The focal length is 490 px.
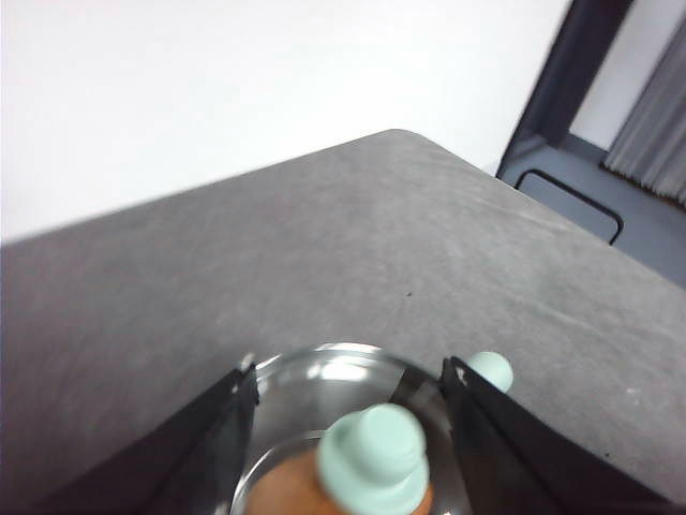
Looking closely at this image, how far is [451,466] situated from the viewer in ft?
0.910

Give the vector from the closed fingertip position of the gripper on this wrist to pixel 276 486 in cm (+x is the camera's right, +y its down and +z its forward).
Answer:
(-3.6, 7.8, 10.7)

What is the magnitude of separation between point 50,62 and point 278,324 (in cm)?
30.0

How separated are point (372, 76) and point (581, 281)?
0.431 meters

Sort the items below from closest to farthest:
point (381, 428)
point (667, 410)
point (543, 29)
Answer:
point (381, 428)
point (667, 410)
point (543, 29)

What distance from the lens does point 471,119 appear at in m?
1.125

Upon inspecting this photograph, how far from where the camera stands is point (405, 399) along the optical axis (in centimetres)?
29.1

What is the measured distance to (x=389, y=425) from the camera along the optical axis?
20.5cm

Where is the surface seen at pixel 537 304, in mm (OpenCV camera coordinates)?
(230, 57, 602)

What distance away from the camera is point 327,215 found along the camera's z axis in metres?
0.634

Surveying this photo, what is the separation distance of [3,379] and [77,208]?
20.2 centimetres

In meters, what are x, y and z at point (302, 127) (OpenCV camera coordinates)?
(-0.069, -0.189, 0.703)

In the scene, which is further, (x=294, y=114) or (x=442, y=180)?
(x=442, y=180)

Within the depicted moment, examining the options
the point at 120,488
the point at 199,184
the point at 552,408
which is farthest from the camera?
the point at 199,184

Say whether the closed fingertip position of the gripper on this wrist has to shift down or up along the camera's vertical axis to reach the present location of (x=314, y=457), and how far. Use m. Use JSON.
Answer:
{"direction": "down", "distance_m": 0.067}

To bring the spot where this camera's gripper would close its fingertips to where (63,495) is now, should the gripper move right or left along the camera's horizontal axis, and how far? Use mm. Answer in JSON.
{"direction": "left", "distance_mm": 43}

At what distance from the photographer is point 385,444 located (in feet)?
0.656

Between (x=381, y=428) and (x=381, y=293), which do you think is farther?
(x=381, y=293)

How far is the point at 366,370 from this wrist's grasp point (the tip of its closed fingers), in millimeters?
170

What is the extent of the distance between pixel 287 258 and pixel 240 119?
192 millimetres

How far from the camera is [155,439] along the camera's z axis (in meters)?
0.085

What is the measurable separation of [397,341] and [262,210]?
239 millimetres

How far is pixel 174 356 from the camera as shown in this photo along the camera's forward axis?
0.420 metres

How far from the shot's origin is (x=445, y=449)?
28.1cm

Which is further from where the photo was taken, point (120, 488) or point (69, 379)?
point (69, 379)

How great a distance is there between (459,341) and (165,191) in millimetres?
382

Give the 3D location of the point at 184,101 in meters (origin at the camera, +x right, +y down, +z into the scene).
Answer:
(-0.181, -0.170, 0.532)
